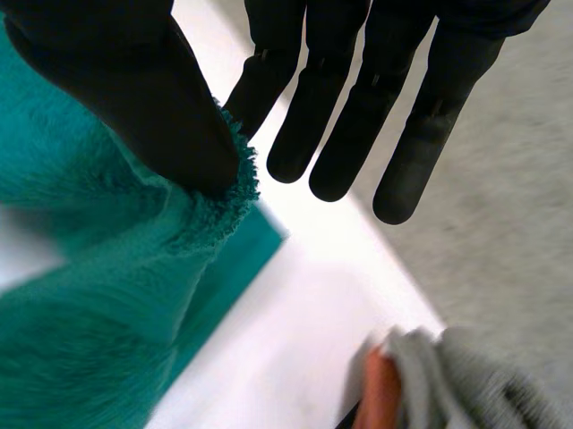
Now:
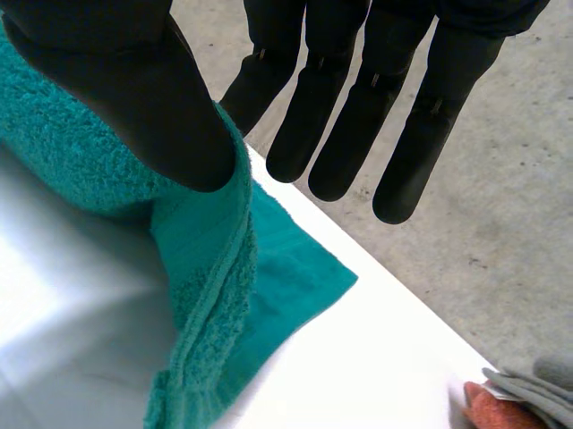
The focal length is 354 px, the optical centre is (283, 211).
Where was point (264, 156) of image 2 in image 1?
hidden
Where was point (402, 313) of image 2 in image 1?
[360, 262]
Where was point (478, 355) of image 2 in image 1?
[429, 310]
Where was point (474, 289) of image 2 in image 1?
[443, 253]
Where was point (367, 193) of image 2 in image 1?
hidden
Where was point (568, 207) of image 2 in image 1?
[556, 197]
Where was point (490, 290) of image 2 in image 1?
[457, 257]
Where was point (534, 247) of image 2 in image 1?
[511, 228]
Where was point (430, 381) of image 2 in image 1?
[351, 325]
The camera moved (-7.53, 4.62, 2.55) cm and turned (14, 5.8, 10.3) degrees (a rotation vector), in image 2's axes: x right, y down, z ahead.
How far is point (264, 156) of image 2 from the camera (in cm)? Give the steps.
Match in image 1: hidden, so can't triangulate
Depth ≈ 67.5 cm
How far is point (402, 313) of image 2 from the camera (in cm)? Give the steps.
Match in image 1: (360, 262)
Lens distortion: small
Corrected for the turn = (360, 262) rotated by (-14, -5.8, -10.3) degrees = (343, 341)
Parallax in x = 343 − 402 = -59 px
Pixels from centre = 343 − 283 = 60 px
Depth = (focal length × move right − pixels from centre × move ahead) / parallax = (354 × (-7.53) − 60 × 2.55) / (-59) = (-2665.62 − 153) / (-59) = -2818.62 / (-59) = 47.8 cm
